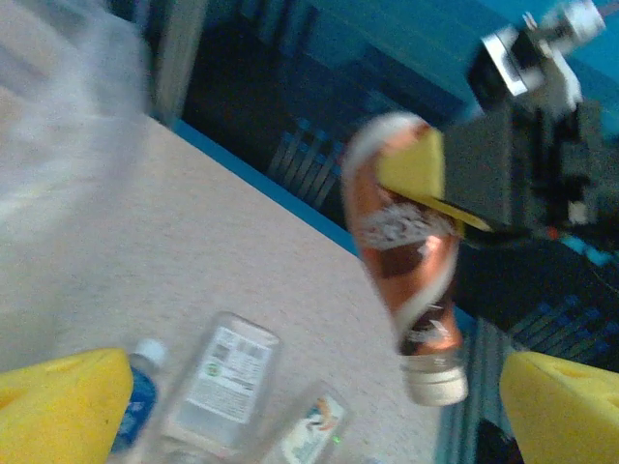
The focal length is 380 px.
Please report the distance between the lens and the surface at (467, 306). 68.5 cm
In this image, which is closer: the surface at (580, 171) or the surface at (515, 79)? The surface at (580, 171)
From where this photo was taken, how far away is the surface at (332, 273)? 61.1 cm
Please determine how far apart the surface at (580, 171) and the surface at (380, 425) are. 38.3 cm
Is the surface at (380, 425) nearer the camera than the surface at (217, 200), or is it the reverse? The surface at (380, 425)
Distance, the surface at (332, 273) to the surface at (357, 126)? 24.7 cm
